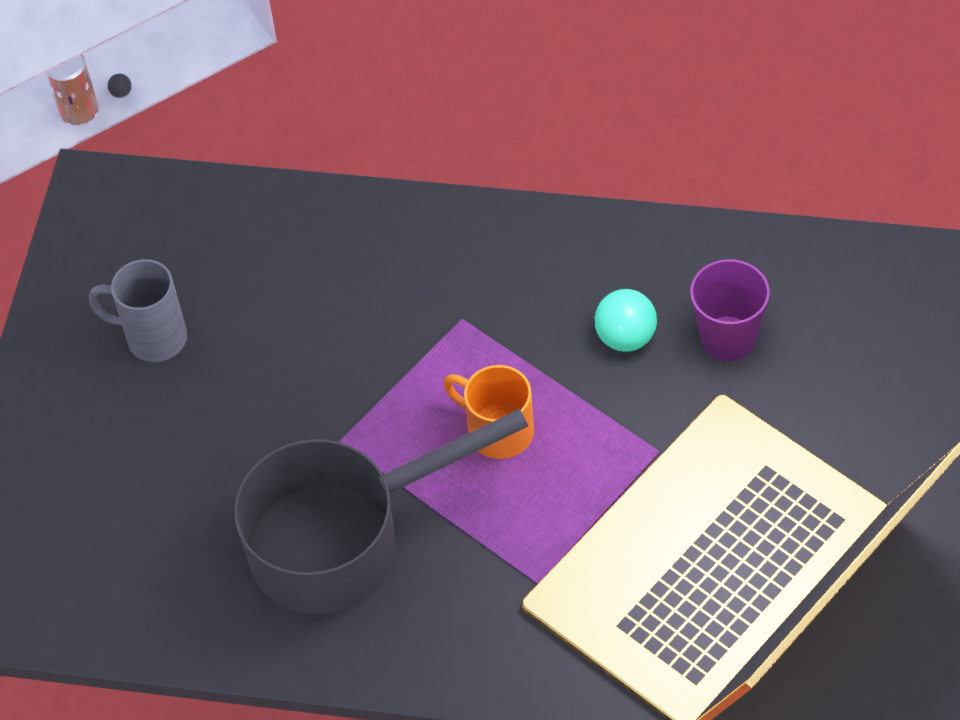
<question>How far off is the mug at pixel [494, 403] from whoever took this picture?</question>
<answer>About 2.87 m from the camera.</answer>
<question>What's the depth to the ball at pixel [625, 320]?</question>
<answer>Around 2.86 m.</answer>
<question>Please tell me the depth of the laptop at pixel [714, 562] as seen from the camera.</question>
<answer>It's about 2.74 m away.</answer>
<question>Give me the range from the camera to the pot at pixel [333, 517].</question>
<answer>About 2.81 m.</answer>
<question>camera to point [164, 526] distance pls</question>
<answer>2.82 m, roughly.</answer>
